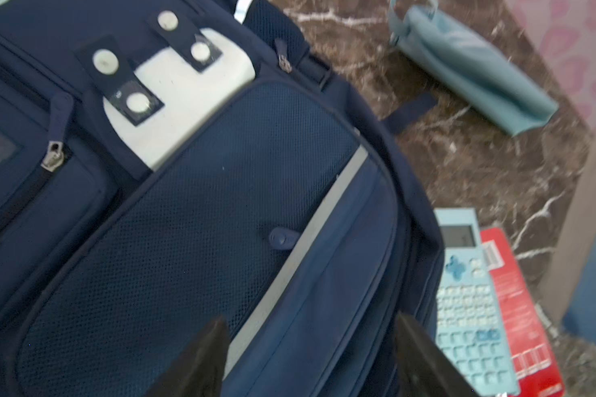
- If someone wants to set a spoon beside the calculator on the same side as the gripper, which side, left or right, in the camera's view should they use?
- Left
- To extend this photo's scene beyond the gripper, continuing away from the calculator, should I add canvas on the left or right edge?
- Left
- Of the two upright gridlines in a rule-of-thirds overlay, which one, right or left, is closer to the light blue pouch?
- Right
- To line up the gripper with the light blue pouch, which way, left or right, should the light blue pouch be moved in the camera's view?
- Left
